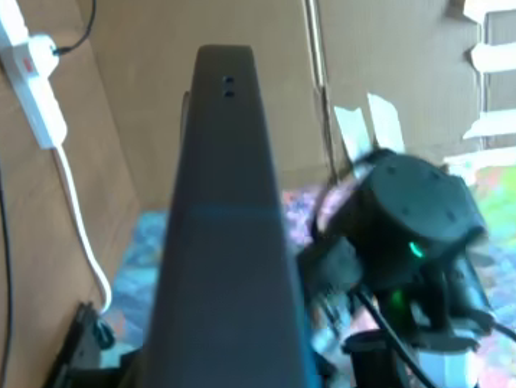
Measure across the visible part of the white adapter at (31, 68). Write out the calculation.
True size ~ 6.9 cm
Edges: (10, 79), (58, 56)
Apparent size = sqrt((58 - 10)**2 + (79 - 56)**2) = 53 px
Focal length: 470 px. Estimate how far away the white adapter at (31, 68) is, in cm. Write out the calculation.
Distance = focal length * true size / apparent size = 470 * 6.9 / 53 = 61.2 cm
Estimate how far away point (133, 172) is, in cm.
104.4
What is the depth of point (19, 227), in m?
0.575
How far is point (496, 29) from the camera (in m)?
0.880
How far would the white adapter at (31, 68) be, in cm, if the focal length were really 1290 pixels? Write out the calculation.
Distance = focal length * true size / apparent size = 1290 * 6.9 / 53 = 167.9 cm
